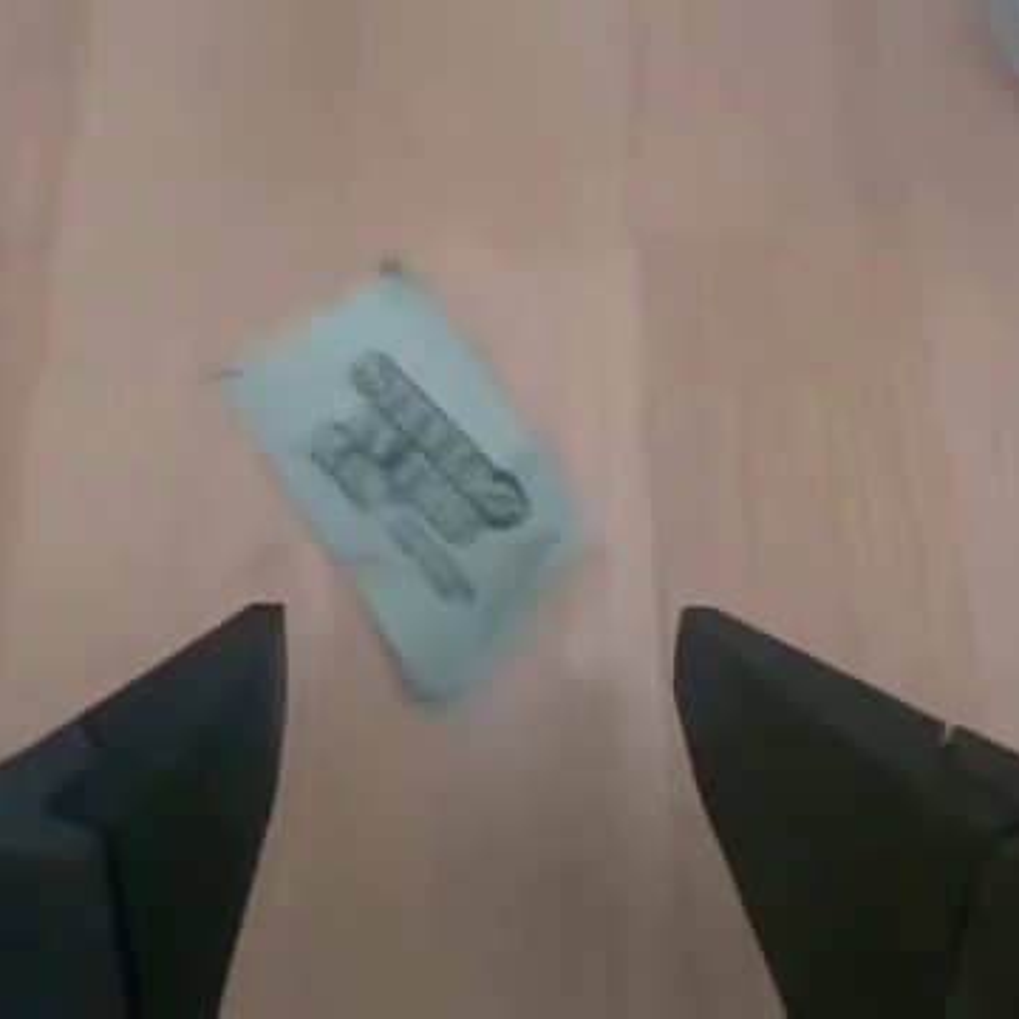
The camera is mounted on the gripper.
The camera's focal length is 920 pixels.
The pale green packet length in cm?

5.8

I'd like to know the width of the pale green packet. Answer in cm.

3.4

